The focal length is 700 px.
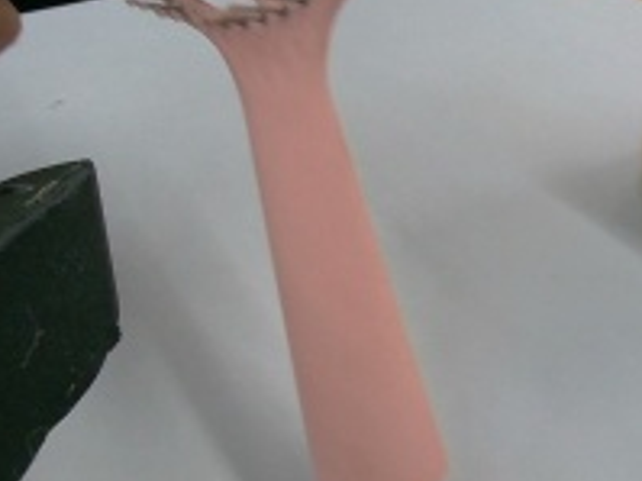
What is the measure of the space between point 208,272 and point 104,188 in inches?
3.19

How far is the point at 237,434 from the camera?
211 mm

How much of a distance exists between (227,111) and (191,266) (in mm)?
121

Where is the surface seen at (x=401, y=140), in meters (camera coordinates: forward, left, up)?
(0.329, -0.039, 0.048)

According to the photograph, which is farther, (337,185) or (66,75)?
(66,75)

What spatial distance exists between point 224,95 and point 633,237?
8.83 inches

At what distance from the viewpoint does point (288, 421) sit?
8.34 inches

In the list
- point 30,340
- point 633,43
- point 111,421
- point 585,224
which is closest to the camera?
point 30,340

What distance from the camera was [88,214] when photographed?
88 millimetres

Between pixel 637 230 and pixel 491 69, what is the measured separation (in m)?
0.154

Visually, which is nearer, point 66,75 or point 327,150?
point 327,150

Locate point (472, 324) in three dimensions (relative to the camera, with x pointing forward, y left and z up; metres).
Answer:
(0.233, -0.051, -0.028)

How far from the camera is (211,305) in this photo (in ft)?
0.833

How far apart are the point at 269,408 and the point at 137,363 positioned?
49 mm

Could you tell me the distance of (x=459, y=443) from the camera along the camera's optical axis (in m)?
0.199

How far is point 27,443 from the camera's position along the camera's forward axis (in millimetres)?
77

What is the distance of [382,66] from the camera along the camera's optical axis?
394 mm

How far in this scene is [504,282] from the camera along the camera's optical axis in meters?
0.247

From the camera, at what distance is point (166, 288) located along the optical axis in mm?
263

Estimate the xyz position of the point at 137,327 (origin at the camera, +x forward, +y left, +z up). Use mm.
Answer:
(249, 61, -29)

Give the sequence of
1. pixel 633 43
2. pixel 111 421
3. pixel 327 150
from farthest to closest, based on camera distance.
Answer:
pixel 633 43
pixel 111 421
pixel 327 150

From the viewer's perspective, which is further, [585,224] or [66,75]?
[66,75]

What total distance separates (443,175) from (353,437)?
0.168 m
